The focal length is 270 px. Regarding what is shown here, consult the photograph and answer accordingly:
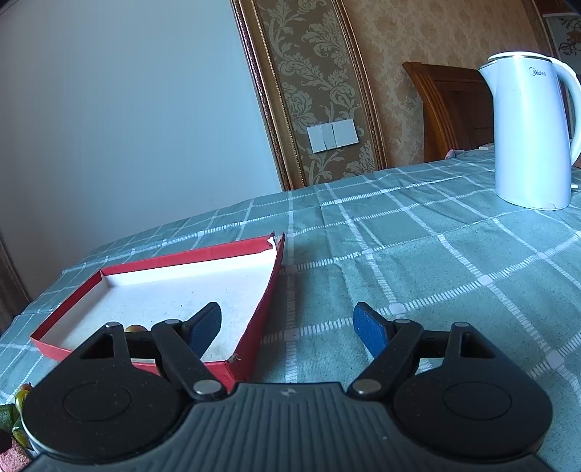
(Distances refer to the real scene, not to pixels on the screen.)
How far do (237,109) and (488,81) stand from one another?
2.393ft

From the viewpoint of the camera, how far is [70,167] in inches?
28.56

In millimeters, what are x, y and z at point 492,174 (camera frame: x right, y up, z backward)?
(427, 141, -434)

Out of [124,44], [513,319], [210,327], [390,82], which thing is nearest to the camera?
[210,327]

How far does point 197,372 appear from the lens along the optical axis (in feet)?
0.205

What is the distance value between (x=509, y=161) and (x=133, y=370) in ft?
1.520

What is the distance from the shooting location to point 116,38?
2.018 feet

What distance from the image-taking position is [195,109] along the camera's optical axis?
0.774 metres

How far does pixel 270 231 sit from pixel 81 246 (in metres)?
0.845

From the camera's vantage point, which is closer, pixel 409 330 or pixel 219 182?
pixel 409 330

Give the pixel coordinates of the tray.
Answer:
[261, 305]

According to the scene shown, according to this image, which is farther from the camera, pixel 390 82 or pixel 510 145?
pixel 390 82

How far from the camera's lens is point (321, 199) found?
522mm

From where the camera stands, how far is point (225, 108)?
78.9 cm

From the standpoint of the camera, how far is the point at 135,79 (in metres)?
0.693

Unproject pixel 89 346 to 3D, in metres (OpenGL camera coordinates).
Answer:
(-0.065, -0.035, -0.067)

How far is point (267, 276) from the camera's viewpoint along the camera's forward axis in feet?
0.978

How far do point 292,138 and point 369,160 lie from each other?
0.293 meters
